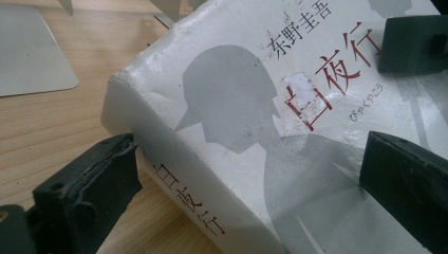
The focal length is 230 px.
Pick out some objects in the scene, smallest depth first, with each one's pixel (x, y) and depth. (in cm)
1. white book: [256, 119]; 10.7 cm
2. silver metal plate: [31, 59]; 18.5 cm

